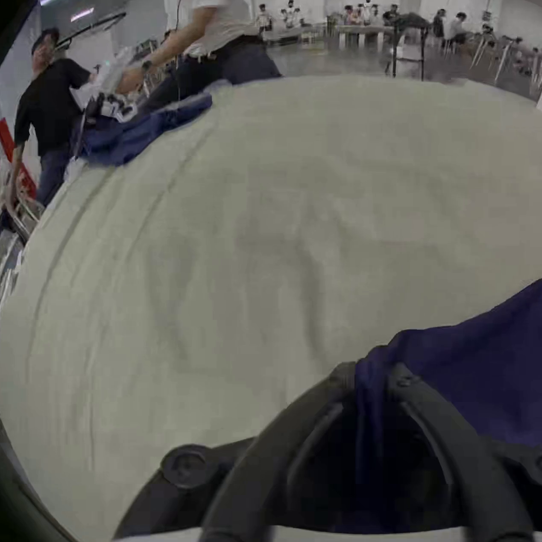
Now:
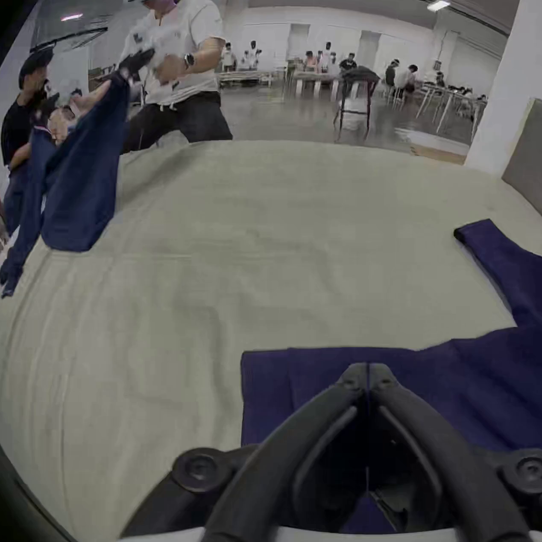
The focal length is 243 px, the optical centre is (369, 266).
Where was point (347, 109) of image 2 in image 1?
[400, 57]
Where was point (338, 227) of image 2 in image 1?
[440, 155]
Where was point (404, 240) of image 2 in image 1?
[513, 175]
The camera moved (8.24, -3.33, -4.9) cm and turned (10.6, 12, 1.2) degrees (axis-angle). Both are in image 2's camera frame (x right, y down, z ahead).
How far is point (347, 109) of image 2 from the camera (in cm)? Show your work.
Match in image 1: (400, 57)
Lens distortion: too large to triangulate
Depth by eye ≈ 237.9 cm
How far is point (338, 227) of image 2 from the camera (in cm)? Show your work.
Match in image 1: (440, 155)
Lens distortion: too large to triangulate
Depth by eye ≈ 40.9 cm
